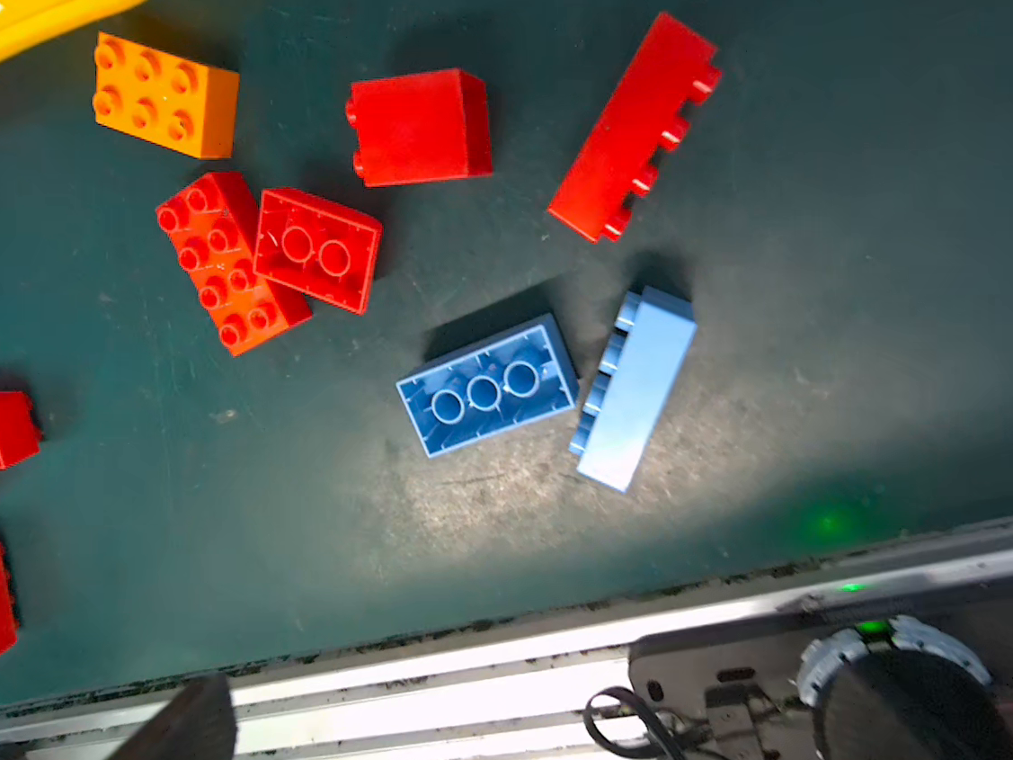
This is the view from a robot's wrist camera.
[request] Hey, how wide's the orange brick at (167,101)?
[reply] 3.2 centimeters
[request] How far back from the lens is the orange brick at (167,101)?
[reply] 23.1 centimeters
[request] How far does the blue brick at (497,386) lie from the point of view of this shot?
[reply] 22.7 centimeters
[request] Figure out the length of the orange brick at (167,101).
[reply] 5.3 centimeters
